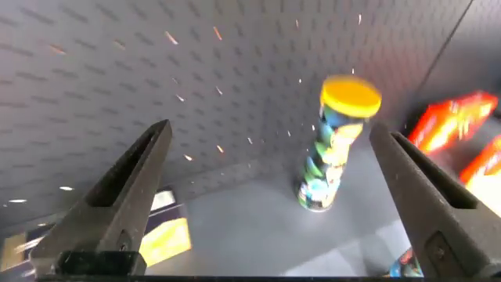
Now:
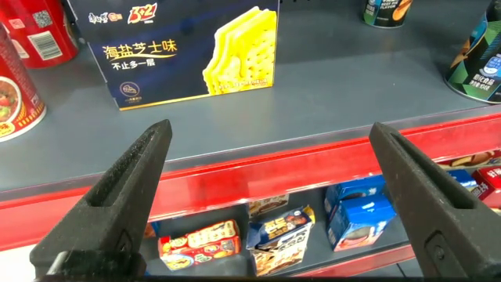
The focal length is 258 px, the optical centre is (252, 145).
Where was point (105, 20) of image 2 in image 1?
out of view
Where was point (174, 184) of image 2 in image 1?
out of view
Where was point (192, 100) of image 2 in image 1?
out of view
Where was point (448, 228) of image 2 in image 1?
on the gripper
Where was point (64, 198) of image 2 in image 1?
out of view
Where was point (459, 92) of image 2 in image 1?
out of view
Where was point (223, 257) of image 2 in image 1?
out of view
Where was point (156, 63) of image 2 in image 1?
out of view
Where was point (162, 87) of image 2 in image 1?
out of view
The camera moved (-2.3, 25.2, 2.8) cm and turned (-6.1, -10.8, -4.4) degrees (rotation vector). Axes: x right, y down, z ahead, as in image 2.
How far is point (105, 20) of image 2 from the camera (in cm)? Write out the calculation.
Match in image 1: out of view, so can't triangulate
Depth by eye ≈ 18.4 cm
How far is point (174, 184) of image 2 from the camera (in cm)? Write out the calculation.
Match in image 1: out of view, so can't triangulate
Depth by eye ≈ 19.5 cm
